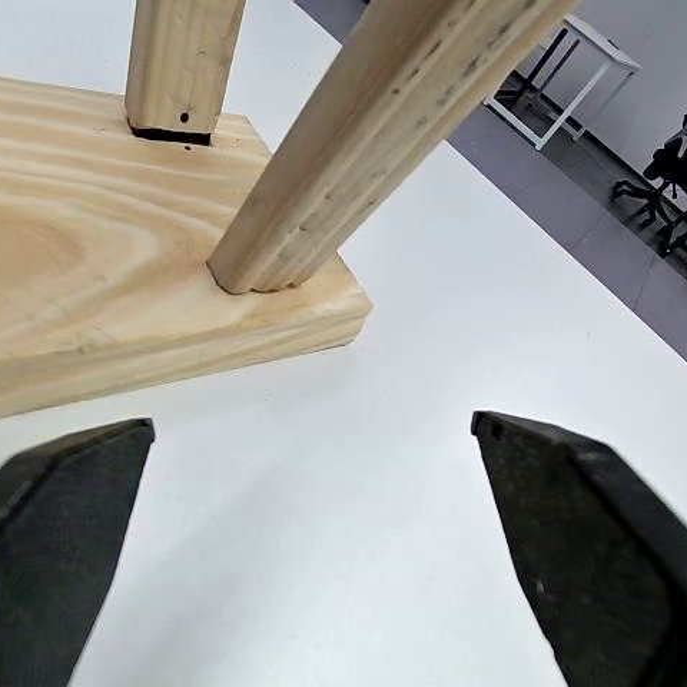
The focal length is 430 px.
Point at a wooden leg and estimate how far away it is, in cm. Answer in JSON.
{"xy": [421, 60], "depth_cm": 10.6}
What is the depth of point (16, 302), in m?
0.130
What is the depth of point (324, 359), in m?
0.204
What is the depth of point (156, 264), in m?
0.162
